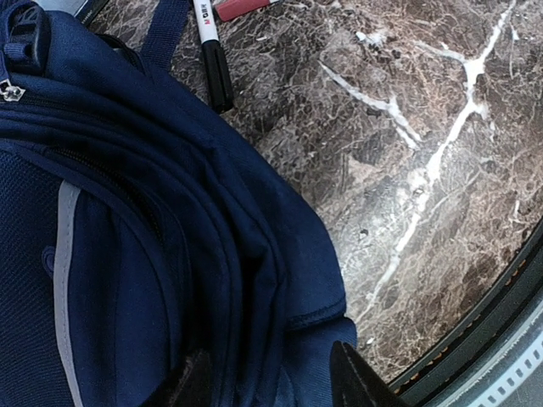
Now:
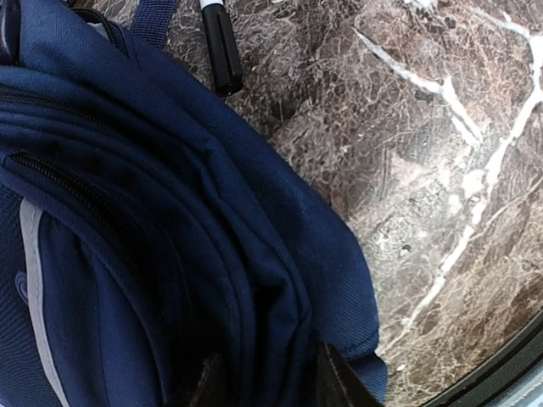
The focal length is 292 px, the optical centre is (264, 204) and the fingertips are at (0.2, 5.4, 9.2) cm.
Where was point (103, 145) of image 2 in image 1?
[125, 145]
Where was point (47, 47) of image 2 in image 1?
[77, 63]
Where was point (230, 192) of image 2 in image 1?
[227, 178]
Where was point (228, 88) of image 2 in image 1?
[222, 107]
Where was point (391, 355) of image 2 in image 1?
[360, 329]
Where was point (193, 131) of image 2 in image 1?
[199, 135]
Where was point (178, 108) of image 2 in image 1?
[187, 118]
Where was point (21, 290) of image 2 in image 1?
[47, 263]
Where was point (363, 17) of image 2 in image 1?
[327, 52]
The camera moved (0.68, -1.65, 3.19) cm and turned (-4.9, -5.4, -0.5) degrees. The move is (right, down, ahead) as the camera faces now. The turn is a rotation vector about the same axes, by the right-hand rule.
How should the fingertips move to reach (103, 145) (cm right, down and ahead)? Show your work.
In image 1: (125, 145)
Lens distortion: too large to triangulate
Estimated depth ≈ 8.3 cm
Right of the camera ≈ -5.2 cm
Down from the camera ≈ -1.9 cm
Offset = (right, down, depth) - fingertips = (-5.2, -1.9, 8.3) - (0.2, 5.4, 9.2) = (-5.4, -7.3, -0.9) cm
Is that point where the fingertips would close? no
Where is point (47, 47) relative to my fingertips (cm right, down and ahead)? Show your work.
In image 1: (77, 63)
Lens distortion: too large to triangulate
Estimated depth ≈ 7.7 cm
Right of the camera ≈ -8.2 cm
Down from the camera ≈ -5.9 cm
Offset = (right, down, depth) - fingertips = (-8.2, -5.9, 7.7) - (0.2, 5.4, 9.2) = (-8.4, -11.3, -1.5) cm
Is that point where the fingertips would close? no
